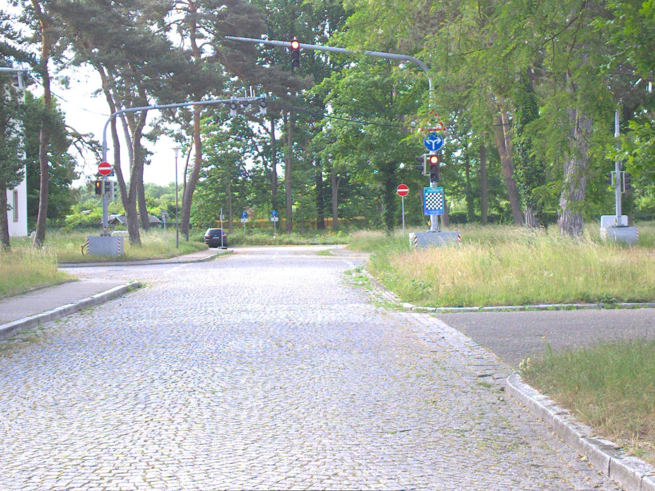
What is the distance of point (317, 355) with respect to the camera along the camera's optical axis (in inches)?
629

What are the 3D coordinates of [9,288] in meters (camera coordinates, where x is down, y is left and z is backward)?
(0.84, 6.31, -27.67)

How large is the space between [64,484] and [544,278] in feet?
58.4

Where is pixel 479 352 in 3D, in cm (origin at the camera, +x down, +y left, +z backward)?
(126, -182, -1677)

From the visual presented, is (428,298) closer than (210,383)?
No

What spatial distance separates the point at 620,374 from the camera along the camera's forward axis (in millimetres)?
11421

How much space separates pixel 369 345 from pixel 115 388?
4.99m

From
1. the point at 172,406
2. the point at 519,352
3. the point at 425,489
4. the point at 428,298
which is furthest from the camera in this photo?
the point at 428,298

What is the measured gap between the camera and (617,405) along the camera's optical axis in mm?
10379

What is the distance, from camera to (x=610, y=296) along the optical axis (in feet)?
79.2

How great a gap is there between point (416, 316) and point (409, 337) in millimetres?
4852

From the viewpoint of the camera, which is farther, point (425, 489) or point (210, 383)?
point (210, 383)

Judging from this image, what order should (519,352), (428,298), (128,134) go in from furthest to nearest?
(128,134) > (428,298) > (519,352)

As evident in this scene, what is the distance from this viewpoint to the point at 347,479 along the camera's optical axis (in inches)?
327

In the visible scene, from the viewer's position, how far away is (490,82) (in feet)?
52.2

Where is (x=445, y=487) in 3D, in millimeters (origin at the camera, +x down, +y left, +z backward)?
(1398, -686, -8174)

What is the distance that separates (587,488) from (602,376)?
334 cm

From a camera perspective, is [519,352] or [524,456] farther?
[519,352]

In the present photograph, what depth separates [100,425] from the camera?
10621mm

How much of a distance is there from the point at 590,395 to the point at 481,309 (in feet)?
43.2

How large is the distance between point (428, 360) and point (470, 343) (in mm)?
2300

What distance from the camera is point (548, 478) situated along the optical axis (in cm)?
877

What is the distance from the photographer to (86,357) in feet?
53.1
